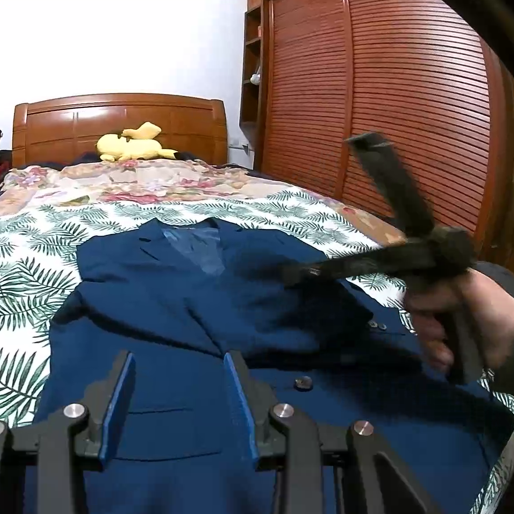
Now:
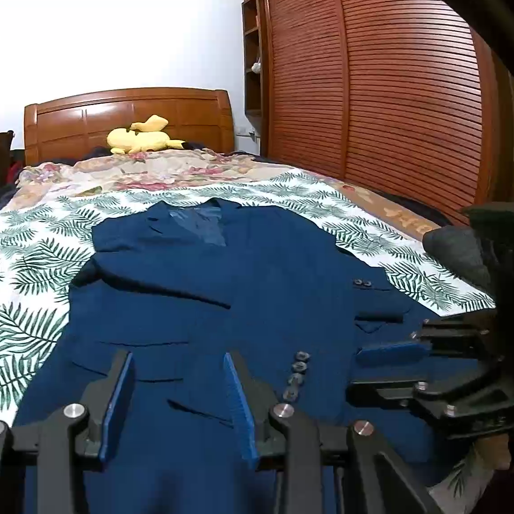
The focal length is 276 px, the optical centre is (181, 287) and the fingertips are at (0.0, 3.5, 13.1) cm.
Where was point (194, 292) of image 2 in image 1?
[187, 339]
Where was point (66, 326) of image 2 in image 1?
[47, 378]
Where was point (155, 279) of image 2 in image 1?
[145, 321]
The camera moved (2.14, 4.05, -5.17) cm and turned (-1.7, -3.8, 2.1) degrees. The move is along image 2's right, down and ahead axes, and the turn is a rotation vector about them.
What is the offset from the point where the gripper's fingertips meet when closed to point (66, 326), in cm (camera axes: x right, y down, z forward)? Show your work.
Match in image 1: (47, 378)
Lens distortion: too large to triangulate
Depth by eye ≈ 27.9 cm
Right of the camera ≈ -12.5 cm
Down from the camera ≈ 4.3 cm
Offset = (right, down, depth) − fingertips = (-12.5, 4.3, 27.9) − (0.0, 3.5, 13.1) = (-12.5, 0.8, 14.8) cm
Between the fingers? no
